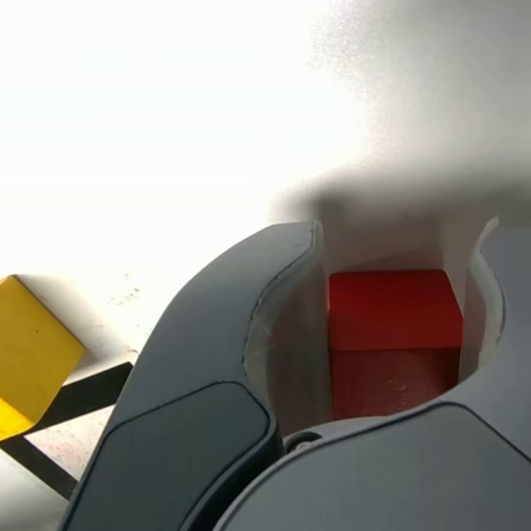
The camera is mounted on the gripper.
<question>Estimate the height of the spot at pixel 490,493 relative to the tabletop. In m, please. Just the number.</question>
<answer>0.109</answer>
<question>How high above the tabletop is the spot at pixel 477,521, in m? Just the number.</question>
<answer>0.112</answer>
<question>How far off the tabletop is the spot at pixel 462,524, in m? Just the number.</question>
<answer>0.112</answer>
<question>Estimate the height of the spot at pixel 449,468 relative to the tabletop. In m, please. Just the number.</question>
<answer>0.106</answer>
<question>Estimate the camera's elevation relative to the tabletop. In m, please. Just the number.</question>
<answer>0.141</answer>
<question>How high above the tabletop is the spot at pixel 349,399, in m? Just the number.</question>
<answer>0.050</answer>
